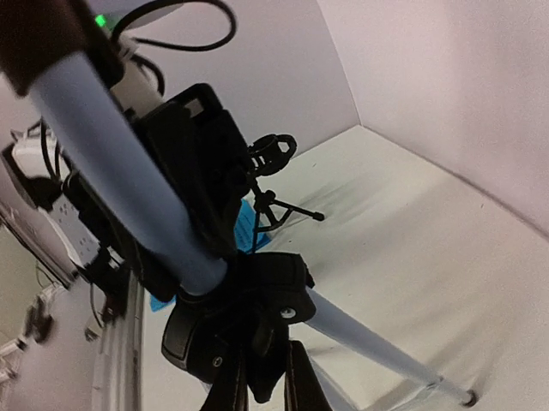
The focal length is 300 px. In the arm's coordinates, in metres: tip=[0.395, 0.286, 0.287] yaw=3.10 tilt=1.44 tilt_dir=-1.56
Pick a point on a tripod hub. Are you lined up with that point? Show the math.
Tripod hub: at (257, 317)
Where the gripper would land if it went straight down: (266, 356)
Offset right in the image ≈ 0.001 m
Offset up in the image ≈ 0.010 m
Image right, in the arm's axes = (cos(yaw), sin(yaw)) = (cos(3.10), sin(3.10)) = (-0.999, 0.042)
Image up, in the arm's axes = (-sin(yaw), cos(yaw)) = (-0.042, -0.999)
Move = offset right * image right + offset up * image up = 0.001 * (-0.999, 0.042) + 0.010 * (-0.042, -0.999) = (-0.001, -0.010) m
New position = tip + move = (0.395, 0.286) + (-0.001, -0.010) = (0.394, 0.276) m
Distance to move = sqrt((-0.001)^2 + (-0.010)^2) = 0.010 m
Lined up (within 0.02 m)? 0.010 < 0.02, so yes
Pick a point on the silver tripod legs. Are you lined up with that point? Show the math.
Silver tripod legs: at (369, 338)
Where the gripper would land if it went straight down: (266, 356)
Offset right in the image ≈ 0.034 m
Offset up in the image ≈ 0.018 m
Image right, in the arm's axes = (cos(yaw), sin(yaw)) = (cos(3.10), sin(3.10)) = (-0.999, 0.042)
Image up, in the arm's axes = (-sin(yaw), cos(yaw)) = (-0.042, -0.999)
Move = offset right * image right + offset up * image up = 0.034 * (-0.999, 0.042) + 0.018 * (-0.042, -0.999) = (-0.035, -0.017) m
New position = tip + move = (0.395, 0.286) + (-0.035, -0.017) = (0.360, 0.269) m
Distance to move = sqrt((-0.035)^2 + (-0.017)^2) = 0.039 m
Lined up (within 0.02 m)? 0.039 >= 0.02, so no
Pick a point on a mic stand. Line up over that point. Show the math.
Mic stand: at (273, 154)
Where the gripper would land if it went straight down: (266, 356)
Offset right in the image ≈ -0.021 m, ignoring height (the point only appears right of the landing spot because of the viewpoint)
Offset up in the image ≈ 0.345 m
Image right, in the arm's axes = (cos(yaw), sin(yaw)) = (cos(3.10), sin(3.10)) = (-0.999, 0.042)
Image up, in the arm's axes = (-sin(yaw), cos(yaw)) = (-0.042, -0.999)
Move = offset right * image right + offset up * image up = -0.021 * (-0.999, 0.042) + 0.345 * (-0.042, -0.999) = (0.006, -0.346) m
New position = tip + move = (0.395, 0.286) + (0.006, -0.346) = (0.401, -0.060) m
Distance to move = sqrt(0.006^2 + (-0.346)^2) = 0.346 m
Lined up before moving (within 0.02 m)? 0.346 >= 0.02, so no
